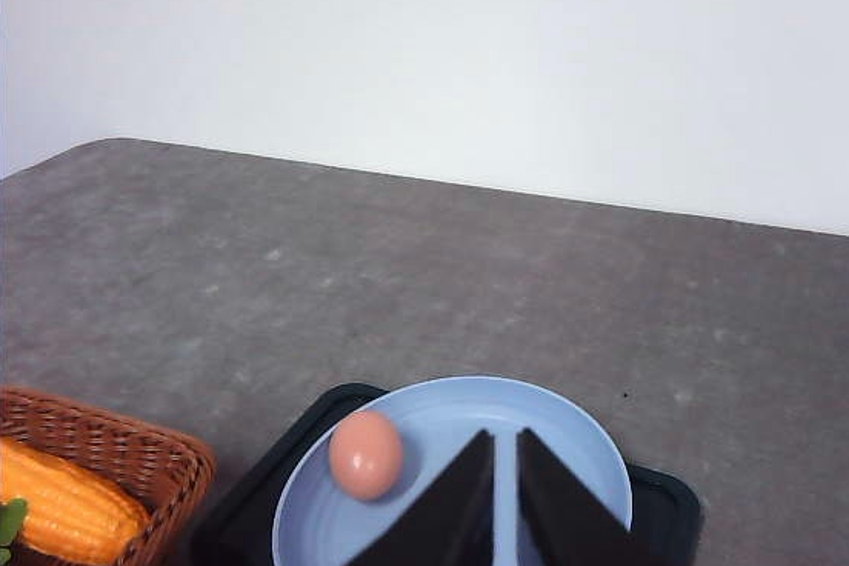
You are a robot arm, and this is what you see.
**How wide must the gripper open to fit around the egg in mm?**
44

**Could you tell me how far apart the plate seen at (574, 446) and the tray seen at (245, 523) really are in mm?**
204

